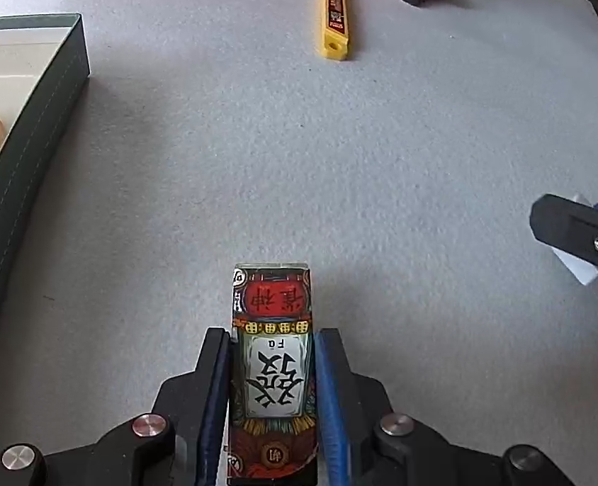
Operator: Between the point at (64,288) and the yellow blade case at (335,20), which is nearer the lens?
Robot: It looks like the point at (64,288) is nearer.
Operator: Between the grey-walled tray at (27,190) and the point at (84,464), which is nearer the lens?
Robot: It looks like the point at (84,464) is nearer.
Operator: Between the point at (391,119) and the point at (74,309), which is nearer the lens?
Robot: It looks like the point at (74,309) is nearer.
